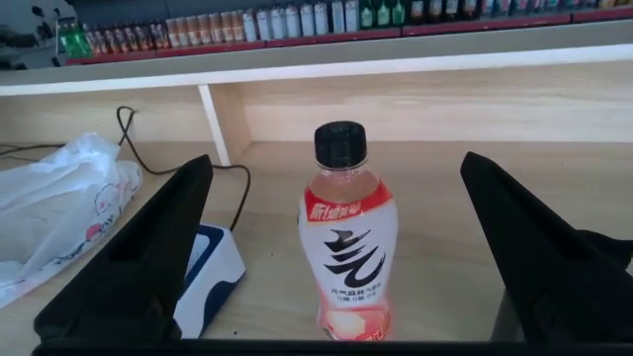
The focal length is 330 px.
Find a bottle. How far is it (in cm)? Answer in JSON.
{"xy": [348, 212], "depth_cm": 17.9}
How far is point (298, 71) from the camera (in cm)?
45.7
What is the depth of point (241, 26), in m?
1.979
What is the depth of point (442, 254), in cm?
37.0
